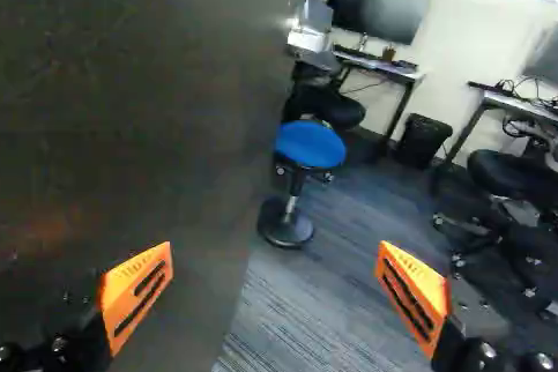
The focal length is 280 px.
> Longest side of the dark bin — how long (metres)?
0.43 m.
> Width of the dark bin please. Answer in metres.
0.31 m.
> Give the 3D distance separating the blue-topped stool near (307, 146) and the dark bin near (425, 134). Answer in metres.
1.70 m.
> What distance is the blue-topped stool from the camera at (metres)?
1.16 m.
